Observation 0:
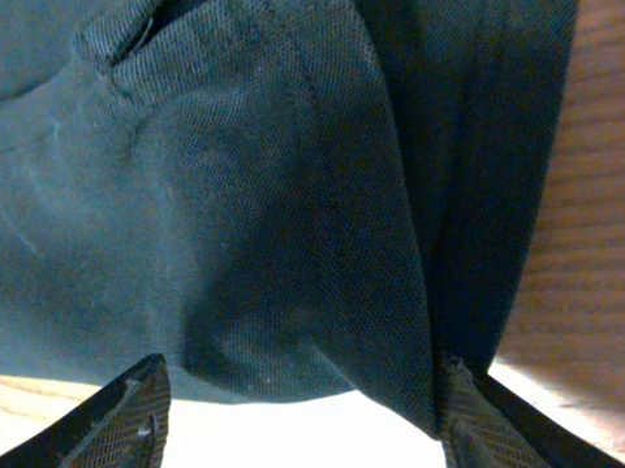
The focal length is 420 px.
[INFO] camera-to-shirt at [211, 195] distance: 0.112 m
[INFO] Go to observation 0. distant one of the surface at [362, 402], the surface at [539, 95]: The surface at [362, 402]
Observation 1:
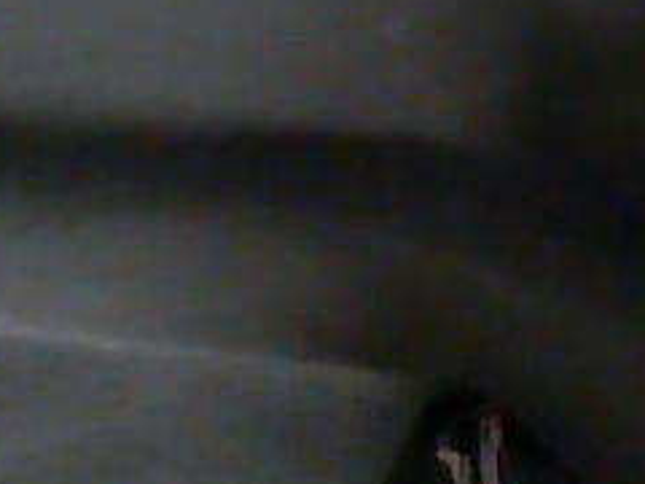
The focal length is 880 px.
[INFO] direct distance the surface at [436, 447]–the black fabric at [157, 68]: 0.059 m
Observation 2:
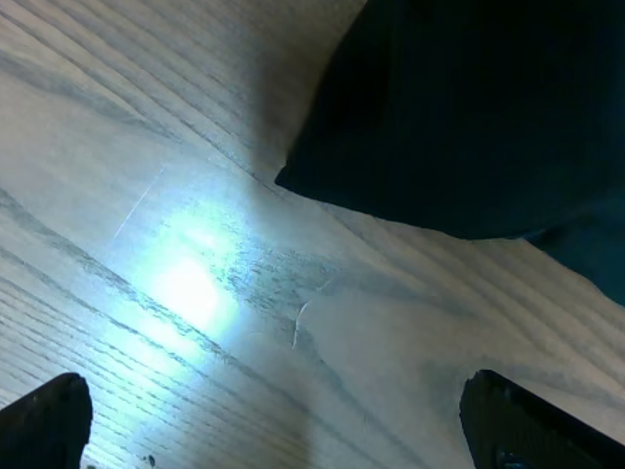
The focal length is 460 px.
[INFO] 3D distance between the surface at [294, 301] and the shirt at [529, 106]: 0.122 m
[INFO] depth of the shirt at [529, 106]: 0.183 m
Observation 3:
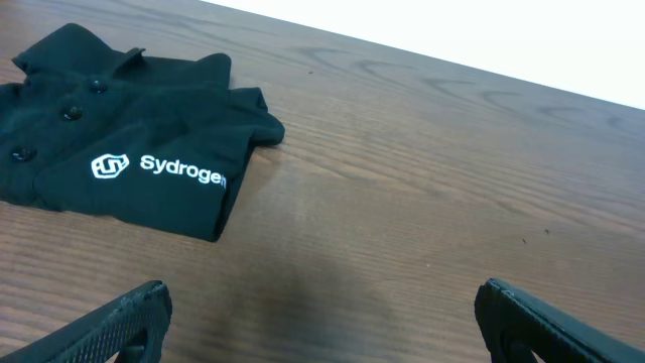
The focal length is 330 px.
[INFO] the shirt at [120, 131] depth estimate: 0.245 m
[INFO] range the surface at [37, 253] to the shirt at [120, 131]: 0.097 m
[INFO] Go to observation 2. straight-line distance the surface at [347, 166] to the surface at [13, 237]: 0.146 m
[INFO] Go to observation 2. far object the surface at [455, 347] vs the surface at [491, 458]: The surface at [455, 347]
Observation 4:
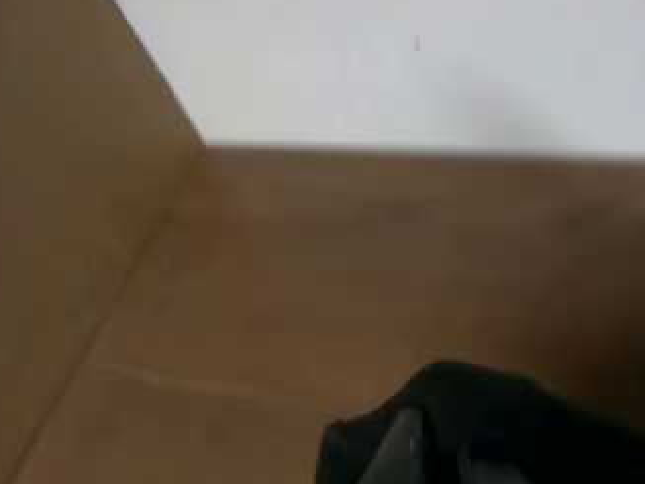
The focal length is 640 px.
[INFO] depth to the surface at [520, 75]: 0.654 m
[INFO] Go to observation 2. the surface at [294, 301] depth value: 0.201 m
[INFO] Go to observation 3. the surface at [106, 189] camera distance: 0.217 m
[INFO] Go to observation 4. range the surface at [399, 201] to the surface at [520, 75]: 0.213 m
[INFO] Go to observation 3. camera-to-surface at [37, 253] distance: 0.213 m
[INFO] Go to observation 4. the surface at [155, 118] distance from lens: 0.851 m
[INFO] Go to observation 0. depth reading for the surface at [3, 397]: 0.185 m
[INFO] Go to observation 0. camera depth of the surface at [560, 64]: 0.093 m
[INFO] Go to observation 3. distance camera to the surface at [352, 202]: 0.302 m
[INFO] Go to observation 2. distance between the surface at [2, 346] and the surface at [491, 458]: 0.211 m
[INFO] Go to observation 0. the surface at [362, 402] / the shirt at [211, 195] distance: 0.073 m
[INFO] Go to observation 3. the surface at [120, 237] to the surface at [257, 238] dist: 0.097 m
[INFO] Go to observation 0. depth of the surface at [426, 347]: 0.099 m
